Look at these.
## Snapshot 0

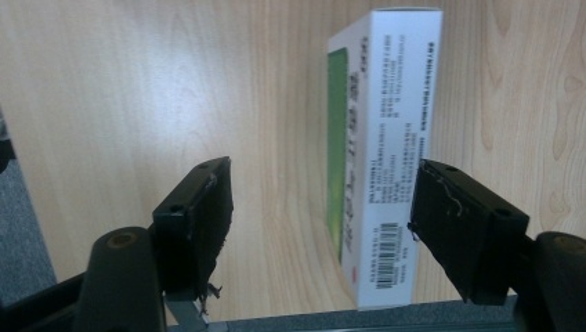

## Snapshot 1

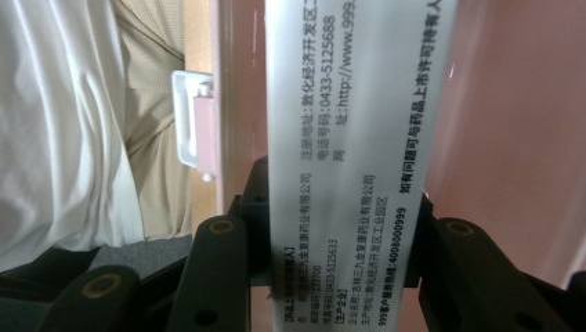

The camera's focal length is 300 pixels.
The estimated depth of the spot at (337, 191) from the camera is 7 cm.
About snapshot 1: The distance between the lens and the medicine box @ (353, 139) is 6 cm.
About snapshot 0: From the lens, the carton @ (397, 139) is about 13 cm away.
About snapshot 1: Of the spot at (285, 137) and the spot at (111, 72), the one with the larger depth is the spot at (111, 72).
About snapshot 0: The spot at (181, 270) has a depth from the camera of 7 cm.
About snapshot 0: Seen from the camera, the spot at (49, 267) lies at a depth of 91 cm.
